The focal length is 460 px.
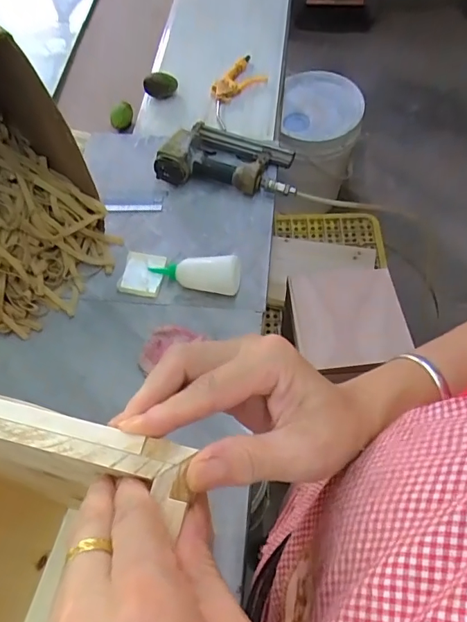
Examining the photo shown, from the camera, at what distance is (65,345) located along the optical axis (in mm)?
752

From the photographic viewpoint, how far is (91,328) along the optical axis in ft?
2.495

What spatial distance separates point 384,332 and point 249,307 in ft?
0.820

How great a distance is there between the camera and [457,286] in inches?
61.36

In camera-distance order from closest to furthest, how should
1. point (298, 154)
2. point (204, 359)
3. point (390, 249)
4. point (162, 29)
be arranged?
point (204, 359)
point (162, 29)
point (298, 154)
point (390, 249)

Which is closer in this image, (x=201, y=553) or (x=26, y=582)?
(x=201, y=553)

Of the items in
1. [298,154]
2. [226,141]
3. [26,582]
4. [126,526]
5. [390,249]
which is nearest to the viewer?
[126,526]

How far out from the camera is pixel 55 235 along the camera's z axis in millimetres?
749

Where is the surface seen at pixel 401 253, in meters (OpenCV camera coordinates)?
(0.567, -0.195, 1.565)

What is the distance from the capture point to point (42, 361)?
0.742 metres

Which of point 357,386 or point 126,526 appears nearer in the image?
point 126,526

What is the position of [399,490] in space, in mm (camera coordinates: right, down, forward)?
(75, 81, 210)

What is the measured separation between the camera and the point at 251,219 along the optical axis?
85.4cm

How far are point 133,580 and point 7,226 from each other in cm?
67.5

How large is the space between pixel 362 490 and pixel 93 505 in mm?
127

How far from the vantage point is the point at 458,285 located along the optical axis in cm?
155.8

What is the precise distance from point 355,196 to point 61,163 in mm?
1121

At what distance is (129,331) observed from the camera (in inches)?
29.98

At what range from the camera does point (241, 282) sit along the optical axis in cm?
78.7

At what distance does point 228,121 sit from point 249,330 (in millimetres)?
475

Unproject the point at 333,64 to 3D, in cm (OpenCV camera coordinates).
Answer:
(49.4, -122.0, 229.2)

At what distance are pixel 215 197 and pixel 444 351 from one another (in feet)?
2.031

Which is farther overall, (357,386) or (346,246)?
(346,246)
